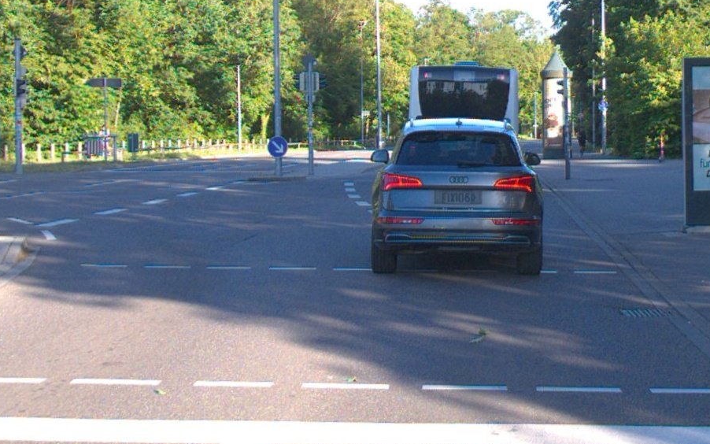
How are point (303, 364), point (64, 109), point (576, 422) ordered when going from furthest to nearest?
1. point (64, 109)
2. point (303, 364)
3. point (576, 422)

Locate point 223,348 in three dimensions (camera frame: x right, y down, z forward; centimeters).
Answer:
(-93, 85, 933)

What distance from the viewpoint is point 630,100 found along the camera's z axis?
71832 mm

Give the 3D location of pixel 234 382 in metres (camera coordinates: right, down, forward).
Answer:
(-0.74, 0.94, 8.12)

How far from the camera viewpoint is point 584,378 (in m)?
8.12

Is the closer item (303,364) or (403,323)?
(303,364)

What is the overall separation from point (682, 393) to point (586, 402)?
0.69 meters

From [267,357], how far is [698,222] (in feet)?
34.7

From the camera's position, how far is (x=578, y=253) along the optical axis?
638 inches

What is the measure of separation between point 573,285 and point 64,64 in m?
65.3

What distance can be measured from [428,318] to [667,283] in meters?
3.52

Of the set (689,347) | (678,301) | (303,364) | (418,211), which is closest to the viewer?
(303,364)

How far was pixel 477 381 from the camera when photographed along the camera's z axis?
321 inches

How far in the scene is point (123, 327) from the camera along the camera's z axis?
1018 cm

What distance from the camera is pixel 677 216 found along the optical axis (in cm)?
2126

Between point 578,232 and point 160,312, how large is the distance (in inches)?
375

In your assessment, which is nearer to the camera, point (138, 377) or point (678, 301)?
point (138, 377)

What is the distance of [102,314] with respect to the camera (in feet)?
35.9

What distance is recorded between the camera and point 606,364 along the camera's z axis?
8.70 metres

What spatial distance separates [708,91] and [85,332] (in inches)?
428

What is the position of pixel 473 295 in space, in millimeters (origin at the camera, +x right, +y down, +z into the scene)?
(1135, 675, 12207)

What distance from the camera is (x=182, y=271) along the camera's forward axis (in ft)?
47.4

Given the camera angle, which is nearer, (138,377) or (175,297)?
(138,377)
